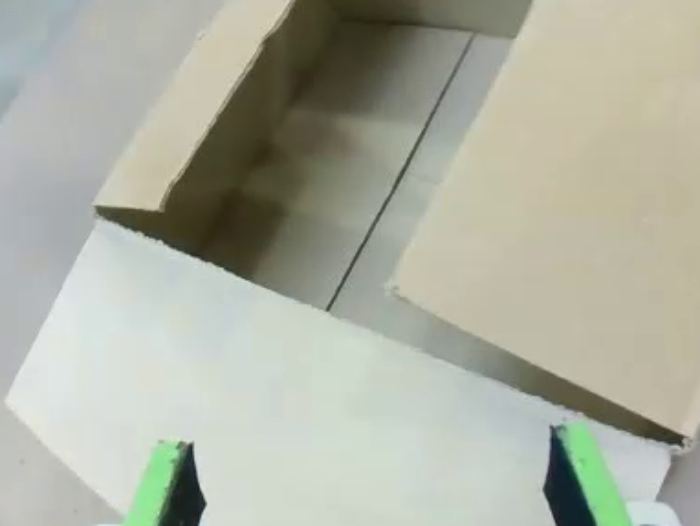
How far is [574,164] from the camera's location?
0.239 meters

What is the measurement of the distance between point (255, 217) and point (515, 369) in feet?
0.696

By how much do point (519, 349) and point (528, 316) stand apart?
1.2 centimetres

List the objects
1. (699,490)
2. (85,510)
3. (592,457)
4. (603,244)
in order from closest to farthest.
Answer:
(592,457)
(603,244)
(699,490)
(85,510)

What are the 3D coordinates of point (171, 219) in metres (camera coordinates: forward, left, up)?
(0.427, 0.118, 0.029)

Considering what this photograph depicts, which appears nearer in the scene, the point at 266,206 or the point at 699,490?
the point at 699,490

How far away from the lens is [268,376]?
29.1 centimetres

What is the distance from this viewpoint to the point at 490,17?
1.417ft

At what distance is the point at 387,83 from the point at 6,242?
0.401 m

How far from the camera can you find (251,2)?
0.385 meters

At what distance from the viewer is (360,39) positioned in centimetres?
49.6

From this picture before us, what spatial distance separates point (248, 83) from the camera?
0.447 m

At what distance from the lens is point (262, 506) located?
0.870 ft

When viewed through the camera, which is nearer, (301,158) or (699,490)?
(699,490)

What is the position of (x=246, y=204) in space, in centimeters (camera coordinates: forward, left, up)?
(46.7, 7.3, 4.2)

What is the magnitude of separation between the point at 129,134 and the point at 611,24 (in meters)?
0.445

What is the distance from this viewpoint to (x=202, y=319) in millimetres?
320

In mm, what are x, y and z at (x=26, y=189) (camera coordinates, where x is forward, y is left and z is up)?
(613, 325, 73)

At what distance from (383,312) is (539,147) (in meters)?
0.172

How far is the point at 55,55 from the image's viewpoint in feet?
2.331

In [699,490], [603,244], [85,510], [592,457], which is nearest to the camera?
[592,457]

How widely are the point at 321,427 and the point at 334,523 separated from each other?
0.132 ft

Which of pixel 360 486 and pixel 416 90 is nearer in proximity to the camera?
pixel 360 486
